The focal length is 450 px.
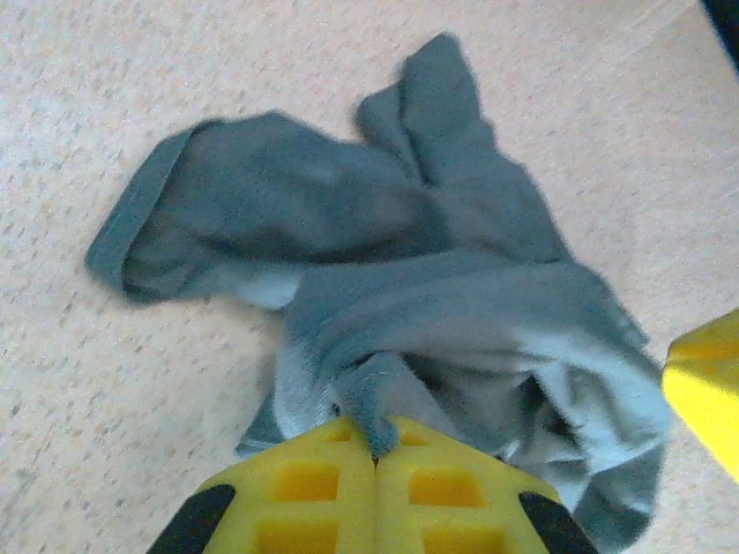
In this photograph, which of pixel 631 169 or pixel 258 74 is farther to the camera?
pixel 631 169

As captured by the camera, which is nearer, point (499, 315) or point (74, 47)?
point (499, 315)

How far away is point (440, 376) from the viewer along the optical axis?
0.471ft

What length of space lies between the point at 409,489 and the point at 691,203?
1.690ft

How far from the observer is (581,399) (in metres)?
0.168

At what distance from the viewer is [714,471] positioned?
0.346 metres

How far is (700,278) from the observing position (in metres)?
0.421

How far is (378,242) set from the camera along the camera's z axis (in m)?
0.245

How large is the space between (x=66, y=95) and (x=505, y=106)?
0.326 meters

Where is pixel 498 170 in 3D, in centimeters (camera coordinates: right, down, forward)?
(9.2, -7.6, 32.1)

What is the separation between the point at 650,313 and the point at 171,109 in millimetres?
398

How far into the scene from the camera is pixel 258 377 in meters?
0.241

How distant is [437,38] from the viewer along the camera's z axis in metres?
0.366

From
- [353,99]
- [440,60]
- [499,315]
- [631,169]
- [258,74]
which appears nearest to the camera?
[499,315]

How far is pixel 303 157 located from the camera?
0.255m

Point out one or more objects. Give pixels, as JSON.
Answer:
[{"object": "t-shirt", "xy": [462, 312]}]

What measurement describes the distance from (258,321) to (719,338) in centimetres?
21.0

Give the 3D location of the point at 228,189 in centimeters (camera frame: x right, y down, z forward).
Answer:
(-7.8, -4.7, 24.6)
